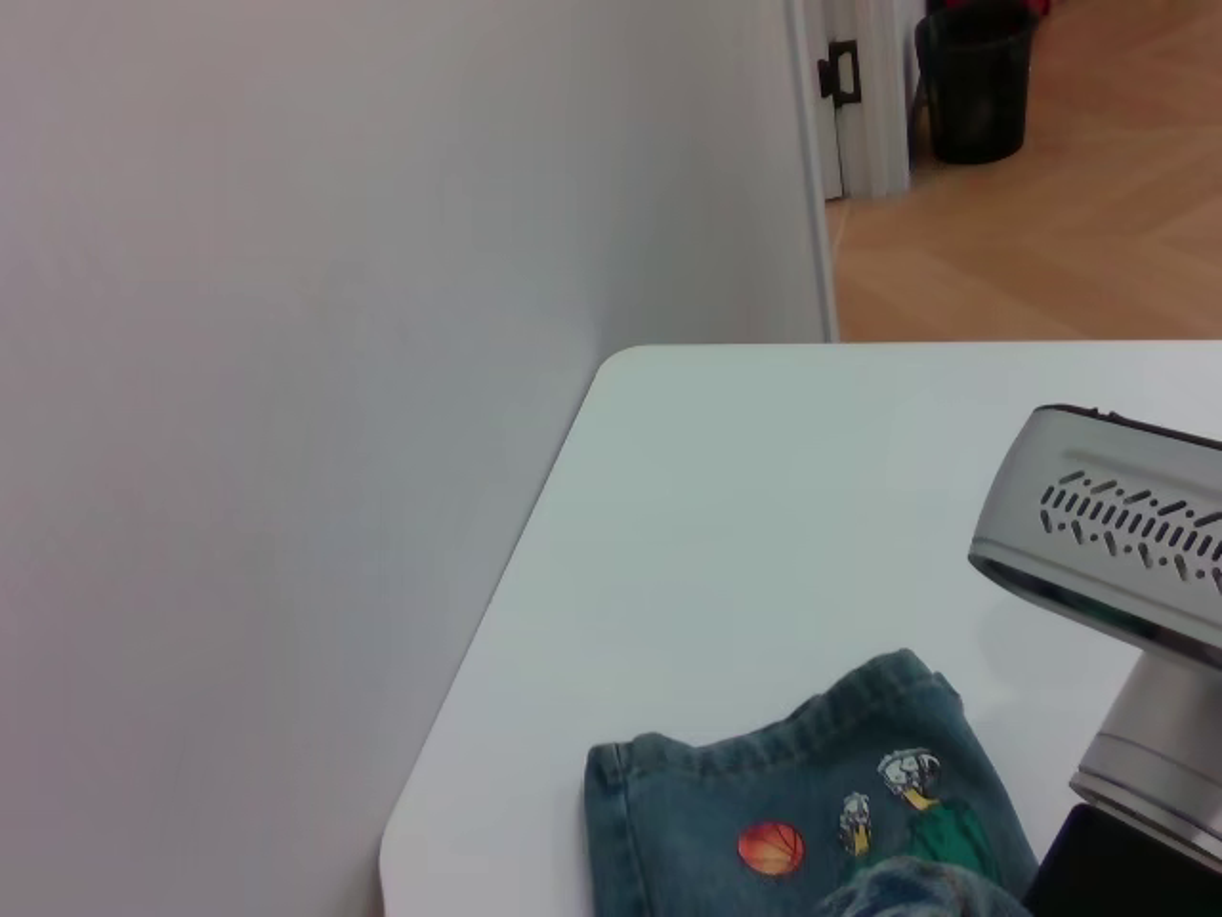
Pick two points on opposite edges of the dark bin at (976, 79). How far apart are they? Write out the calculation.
Real size ~ 18.3 cm
Edge pixels: (923, 83), (1028, 83)
Size in pixels = 1028 - 923 = 105 px
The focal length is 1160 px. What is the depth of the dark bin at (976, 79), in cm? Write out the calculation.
Distance from the camera = focal length * real size / size in pixels = 1160 * 18.3 / 105 = 202.2 cm
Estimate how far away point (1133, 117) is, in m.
2.18
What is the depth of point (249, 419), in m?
0.44
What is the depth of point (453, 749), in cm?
57.0
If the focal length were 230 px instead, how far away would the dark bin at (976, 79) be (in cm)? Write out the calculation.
Distance from the camera = focal length * real size / size in pixels = 230 * 18.3 / 105 = 40.1 cm
